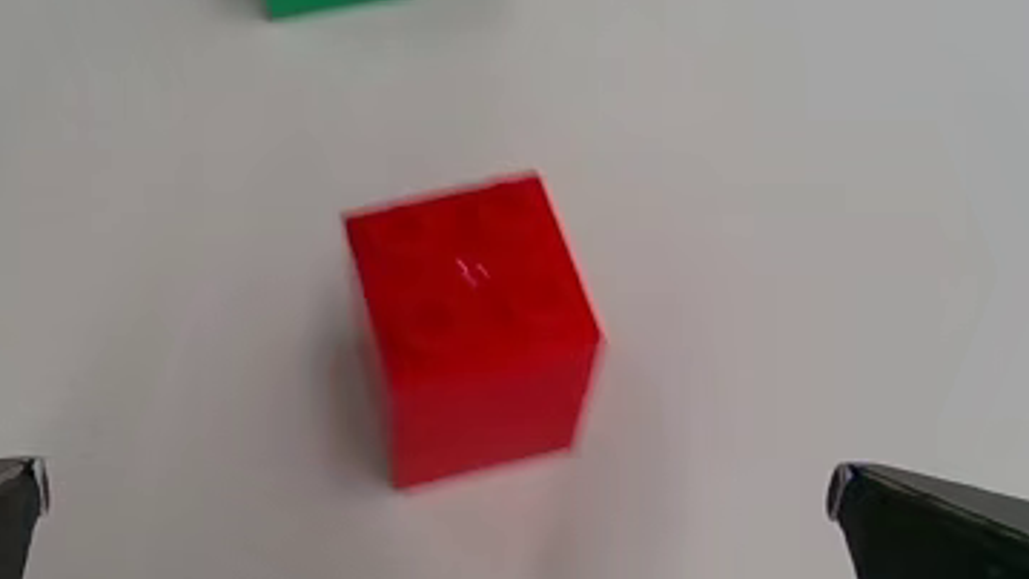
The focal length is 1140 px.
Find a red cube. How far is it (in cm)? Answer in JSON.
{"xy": [471, 325], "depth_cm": 15.1}
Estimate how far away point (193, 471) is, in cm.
18.4
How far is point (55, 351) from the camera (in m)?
0.196
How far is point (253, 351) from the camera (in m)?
0.193
